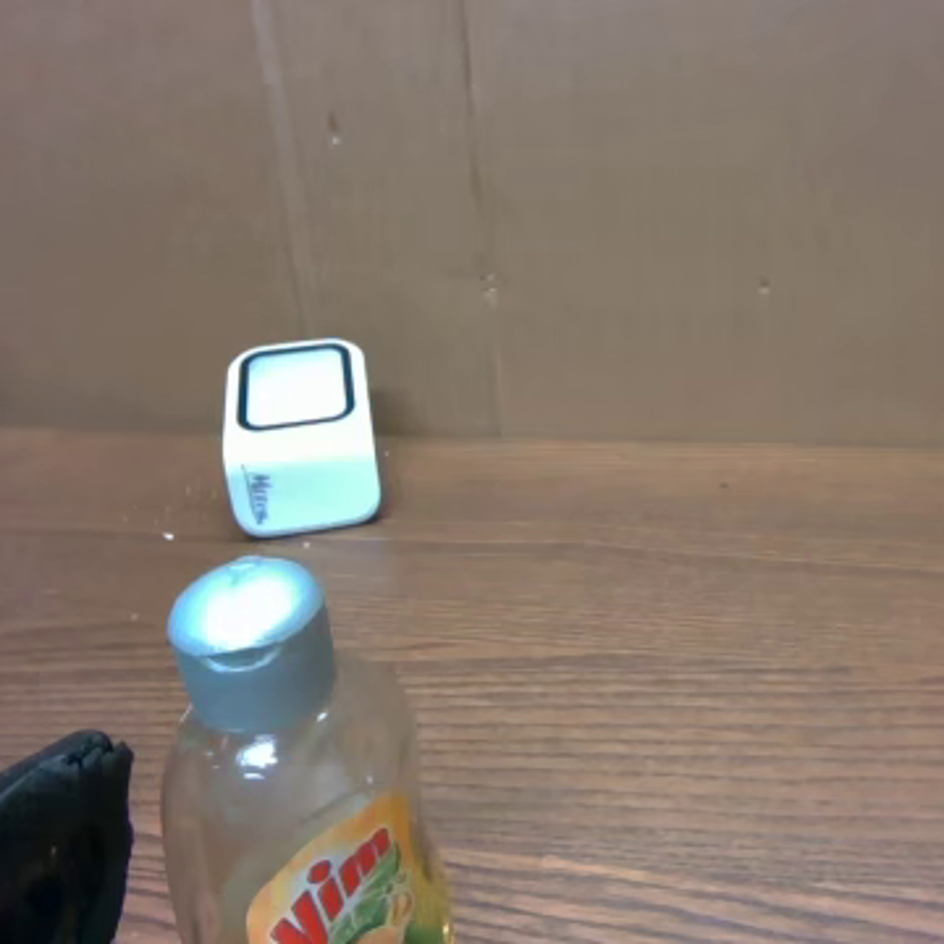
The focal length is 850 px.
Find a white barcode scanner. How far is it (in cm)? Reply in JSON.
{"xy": [302, 470], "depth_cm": 51.0}
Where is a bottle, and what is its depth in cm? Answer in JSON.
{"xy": [302, 864], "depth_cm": 17.9}
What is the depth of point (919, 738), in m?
0.350
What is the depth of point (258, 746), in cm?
17.6
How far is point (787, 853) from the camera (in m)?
0.302
